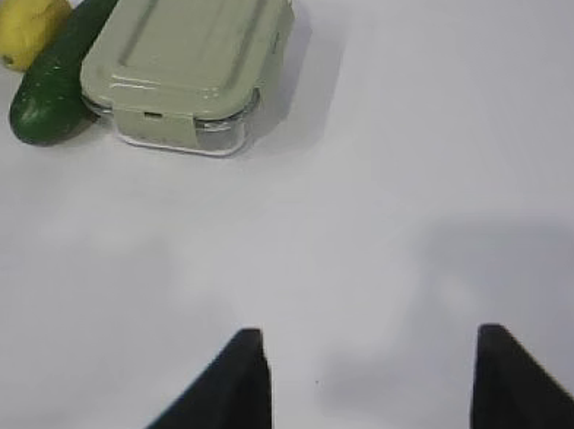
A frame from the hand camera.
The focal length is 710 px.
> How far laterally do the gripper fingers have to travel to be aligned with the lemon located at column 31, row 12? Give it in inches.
8.3 inches left
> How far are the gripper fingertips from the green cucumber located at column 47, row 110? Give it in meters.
About 0.380 meters
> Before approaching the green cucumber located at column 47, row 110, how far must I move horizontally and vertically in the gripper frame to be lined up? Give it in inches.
7.3 inches left, 1.7 inches down
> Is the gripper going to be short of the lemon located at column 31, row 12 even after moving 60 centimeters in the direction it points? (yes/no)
No
